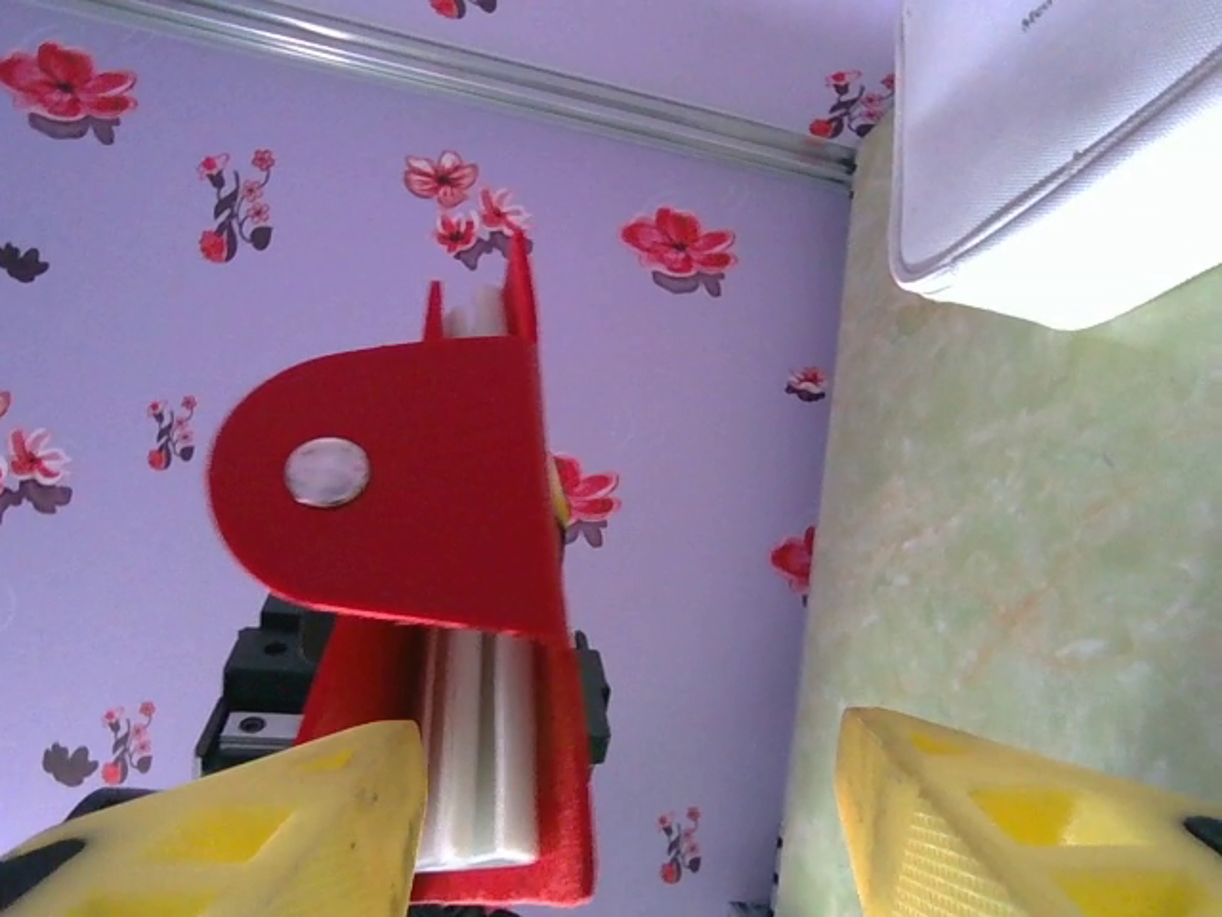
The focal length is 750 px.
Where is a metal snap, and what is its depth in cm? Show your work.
Position in the image: (327, 472)
Edges: (285, 472), (369, 472)
Size in pixels = 369 - 285 = 84 px
Actual size ≈ 1.0 cm
Distance = focal length × actual size / size in pixels = 750 × 1.0 / 84 = 8.9 cm
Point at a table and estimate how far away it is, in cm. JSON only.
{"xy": [995, 572], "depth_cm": 40.7}
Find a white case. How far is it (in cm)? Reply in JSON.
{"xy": [1070, 153], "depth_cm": 27.0}
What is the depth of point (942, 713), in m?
0.431
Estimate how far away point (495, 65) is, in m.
0.717
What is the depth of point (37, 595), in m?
0.614
